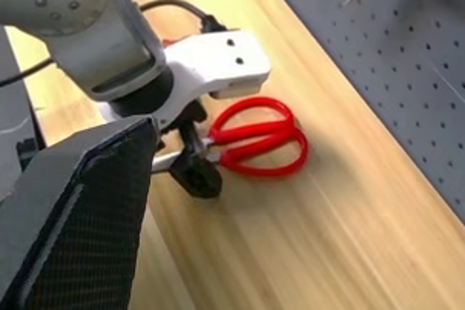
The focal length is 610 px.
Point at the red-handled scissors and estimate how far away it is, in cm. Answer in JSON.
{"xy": [267, 135], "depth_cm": 54.9}
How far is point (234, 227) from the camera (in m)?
0.491
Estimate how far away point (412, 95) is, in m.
0.549
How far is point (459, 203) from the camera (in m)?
0.532
